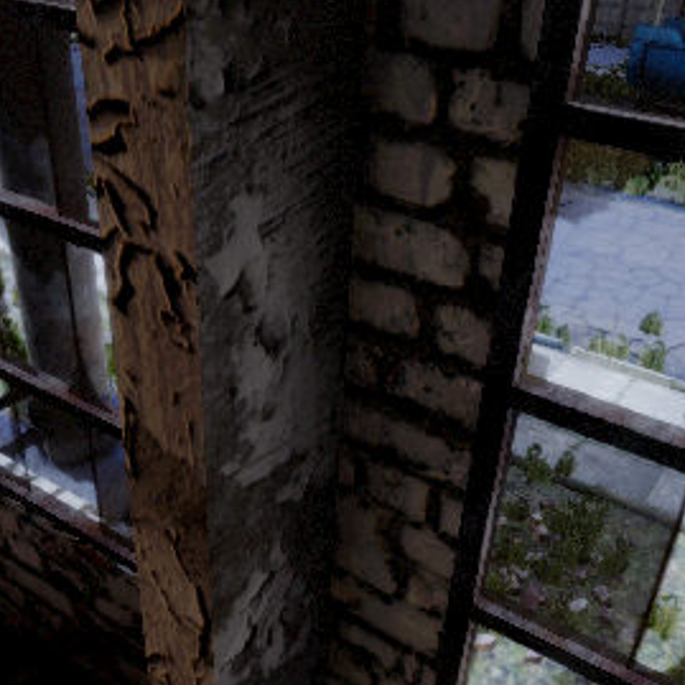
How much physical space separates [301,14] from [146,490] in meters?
1.68

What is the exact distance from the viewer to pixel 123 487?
22.3ft

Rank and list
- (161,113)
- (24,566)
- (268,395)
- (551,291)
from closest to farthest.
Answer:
(161,113) → (268,395) → (24,566) → (551,291)

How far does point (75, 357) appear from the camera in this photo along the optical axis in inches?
255

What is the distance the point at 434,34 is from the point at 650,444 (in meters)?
1.48

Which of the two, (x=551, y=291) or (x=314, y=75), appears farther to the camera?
(x=551, y=291)

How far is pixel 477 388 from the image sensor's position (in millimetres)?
2938

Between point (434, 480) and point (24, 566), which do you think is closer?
point (434, 480)

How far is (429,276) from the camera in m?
2.90

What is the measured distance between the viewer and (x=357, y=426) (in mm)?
3356

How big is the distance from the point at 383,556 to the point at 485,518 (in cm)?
60

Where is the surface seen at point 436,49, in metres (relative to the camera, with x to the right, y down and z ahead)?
(0.30, -0.90, 2.59)

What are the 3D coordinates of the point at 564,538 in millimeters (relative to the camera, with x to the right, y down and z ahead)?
(2269, 2012, 8031)

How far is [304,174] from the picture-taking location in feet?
8.81

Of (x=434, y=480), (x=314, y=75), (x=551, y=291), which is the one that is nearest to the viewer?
(x=314, y=75)

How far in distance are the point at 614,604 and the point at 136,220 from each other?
250 inches

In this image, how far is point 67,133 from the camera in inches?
229

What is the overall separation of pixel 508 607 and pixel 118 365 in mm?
1879

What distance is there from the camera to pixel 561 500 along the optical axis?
795 centimetres

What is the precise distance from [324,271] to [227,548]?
1075 mm

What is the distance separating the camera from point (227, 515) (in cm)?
291

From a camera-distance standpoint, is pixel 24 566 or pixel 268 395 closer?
pixel 268 395

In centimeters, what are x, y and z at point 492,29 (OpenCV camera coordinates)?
(45, -91, 247)
